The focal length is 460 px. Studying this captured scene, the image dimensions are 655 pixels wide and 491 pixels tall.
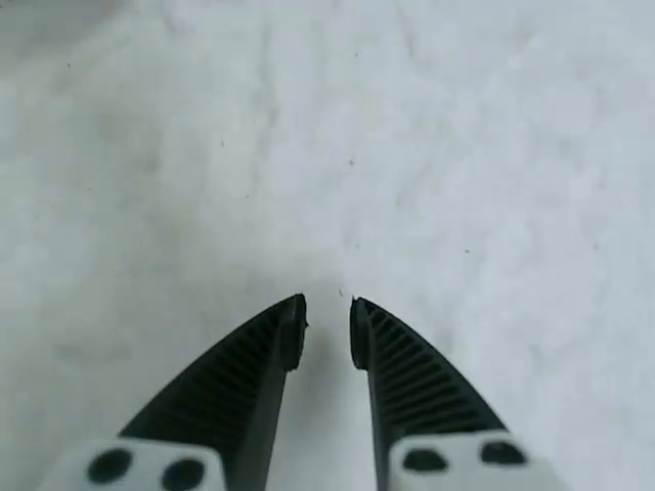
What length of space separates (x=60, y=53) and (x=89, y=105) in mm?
20

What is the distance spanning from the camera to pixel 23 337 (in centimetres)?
15.0

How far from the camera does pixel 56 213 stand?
15.6 centimetres

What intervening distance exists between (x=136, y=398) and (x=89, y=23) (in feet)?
0.42

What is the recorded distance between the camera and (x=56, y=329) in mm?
151

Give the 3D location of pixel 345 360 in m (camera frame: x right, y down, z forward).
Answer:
(0.003, 0.040, 0.161)

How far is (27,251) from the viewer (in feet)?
0.50

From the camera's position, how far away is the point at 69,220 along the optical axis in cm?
15.6

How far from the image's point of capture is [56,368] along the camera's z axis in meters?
0.15

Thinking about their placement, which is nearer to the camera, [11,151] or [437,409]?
[437,409]

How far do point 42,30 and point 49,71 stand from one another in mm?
15

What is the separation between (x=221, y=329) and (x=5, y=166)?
8.9 cm

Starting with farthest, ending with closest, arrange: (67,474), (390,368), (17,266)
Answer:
(17,266), (390,368), (67,474)

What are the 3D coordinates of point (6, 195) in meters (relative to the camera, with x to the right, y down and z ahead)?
(-0.111, -0.017, 0.154)

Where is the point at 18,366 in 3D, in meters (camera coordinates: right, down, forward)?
(-0.103, 0.039, 0.149)

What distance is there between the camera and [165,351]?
15.3 centimetres

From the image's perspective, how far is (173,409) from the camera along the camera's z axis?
9.1 centimetres

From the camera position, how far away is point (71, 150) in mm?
159

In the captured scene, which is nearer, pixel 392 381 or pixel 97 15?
pixel 392 381

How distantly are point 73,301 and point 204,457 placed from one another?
0.10 m

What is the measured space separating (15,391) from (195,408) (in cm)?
9.5

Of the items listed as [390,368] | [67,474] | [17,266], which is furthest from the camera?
[17,266]

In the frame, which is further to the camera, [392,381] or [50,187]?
[50,187]
